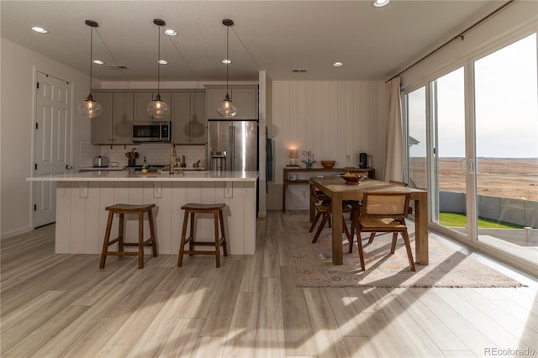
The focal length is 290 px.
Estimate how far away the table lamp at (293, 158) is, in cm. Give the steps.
Opposite edges: (293, 148), (293, 166)
Physical size ≈ 35.9 cm
Apparent size = 166 - 148 = 18 px
Depth = focal length · physical size / apparent size = 290 · 35.9 / 18 = 578.4 cm
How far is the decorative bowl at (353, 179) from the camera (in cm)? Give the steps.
Opposite edges: (340, 176), (366, 176)
Physical size ≈ 30.1 cm
Apparent size = 366 - 340 = 26 px
Depth = focal length · physical size / apparent size = 290 · 30.1 / 26 = 335.7 cm
